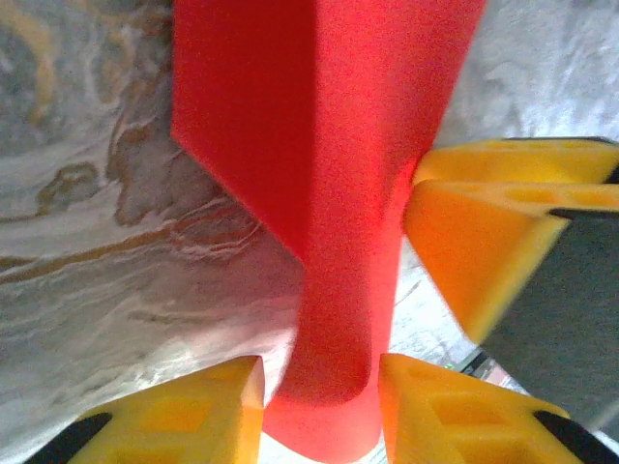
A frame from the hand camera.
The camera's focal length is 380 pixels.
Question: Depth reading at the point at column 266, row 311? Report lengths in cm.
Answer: 11.3 cm.

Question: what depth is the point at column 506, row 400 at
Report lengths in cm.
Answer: 6.6 cm.

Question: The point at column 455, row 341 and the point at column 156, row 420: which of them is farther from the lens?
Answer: The point at column 455, row 341.

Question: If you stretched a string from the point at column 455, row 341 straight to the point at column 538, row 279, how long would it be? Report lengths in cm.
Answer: 27.7 cm.

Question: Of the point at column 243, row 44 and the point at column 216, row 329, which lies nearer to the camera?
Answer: The point at column 243, row 44.

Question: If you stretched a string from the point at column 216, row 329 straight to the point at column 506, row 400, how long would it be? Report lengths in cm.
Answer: 7.0 cm.

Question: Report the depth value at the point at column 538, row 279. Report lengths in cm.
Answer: 7.6 cm.

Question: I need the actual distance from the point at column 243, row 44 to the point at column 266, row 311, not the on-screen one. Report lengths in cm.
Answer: 7.4 cm.

